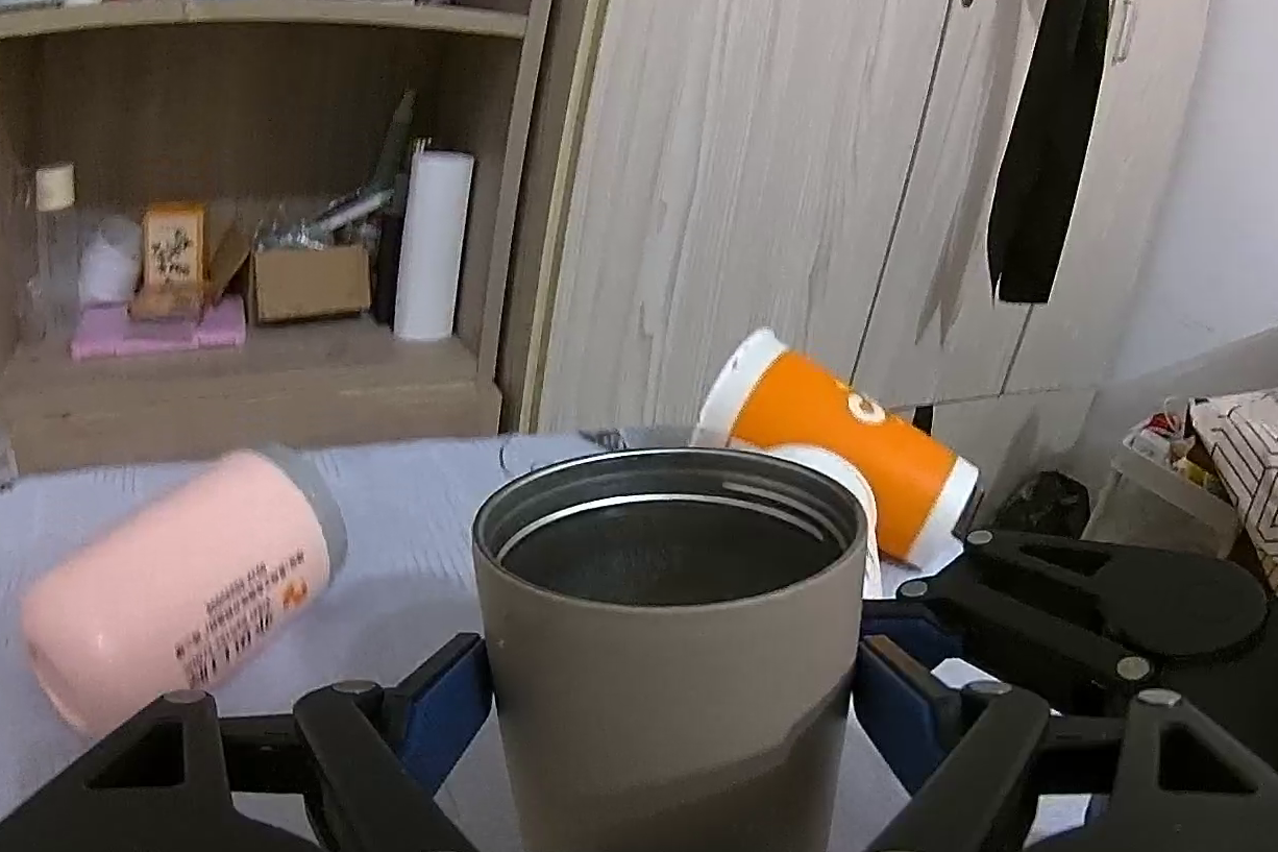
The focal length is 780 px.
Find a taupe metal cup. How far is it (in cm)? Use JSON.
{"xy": [739, 624], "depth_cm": 10.7}
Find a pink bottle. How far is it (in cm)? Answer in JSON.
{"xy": [183, 591], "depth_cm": 19.4}
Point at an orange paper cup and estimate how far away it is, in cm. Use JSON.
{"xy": [773, 397], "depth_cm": 37.9}
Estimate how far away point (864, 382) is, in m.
0.895
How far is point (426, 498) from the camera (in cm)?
35.0
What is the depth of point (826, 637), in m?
0.116
